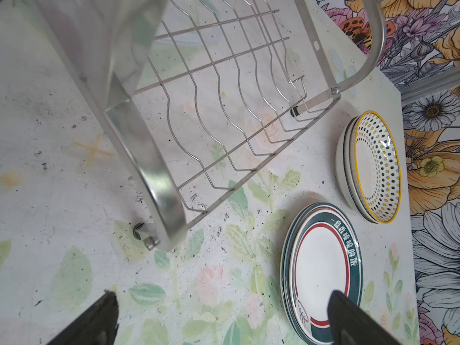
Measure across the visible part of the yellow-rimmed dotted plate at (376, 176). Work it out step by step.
Actual span ≈ 20.3 cm
Edge pixels: (367, 111), (382, 222)
Span in the image = √((382 − 367)² + (222 − 111)²) = 112 px
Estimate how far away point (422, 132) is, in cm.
69.3
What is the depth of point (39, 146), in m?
0.180
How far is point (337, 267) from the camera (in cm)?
36.5
